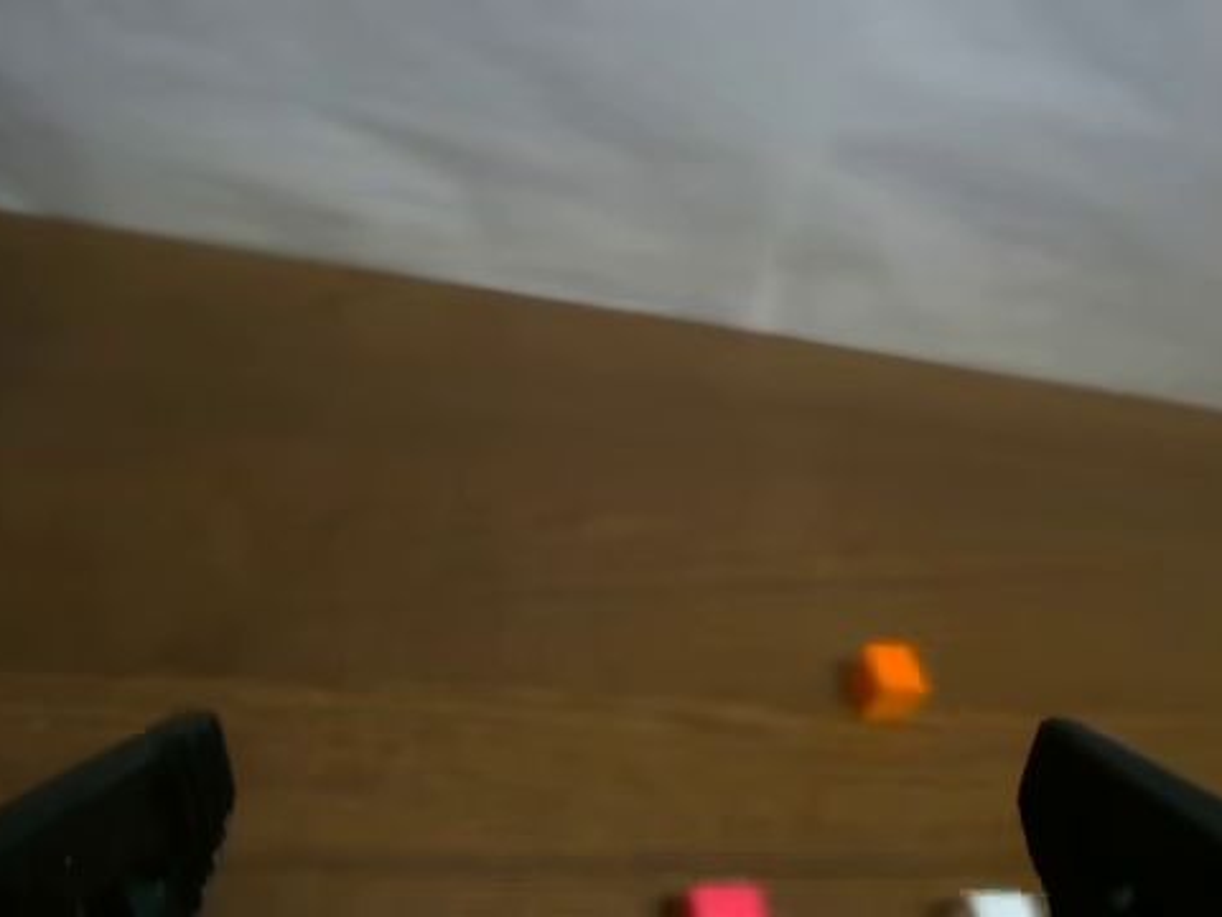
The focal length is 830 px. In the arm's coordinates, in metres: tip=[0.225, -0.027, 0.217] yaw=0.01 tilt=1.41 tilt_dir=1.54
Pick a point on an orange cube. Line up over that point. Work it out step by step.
Orange cube: at (892, 678)
Going straight down, the gripper lands: below the picture
Offset right in the picture ~ 0.175 m
Offset up in the picture ~ 0.212 m
Picture right, in the arm's axes = (cos(yaw), sin(yaw)) = (cos(0.01), sin(0.01)) = (1.000, 0.010)
Picture up, in the arm's axes = (-sin(yaw), cos(yaw)) = (-0.010, 1.000)
Move = offset right * picture right + offset up * picture up = 0.175 * (1.000, 0.010) + 0.212 * (-0.010, 1.000) = (0.173, 0.214) m
Target = tip + move = (0.225, -0.027) + (0.173, 0.214) = (0.398, 0.187) m
Length of the move = sqrt(0.173**2 + 0.214**2) = 0.275 m
Already lined up (within 0.02 m)? 0.275 >= 0.02, so no
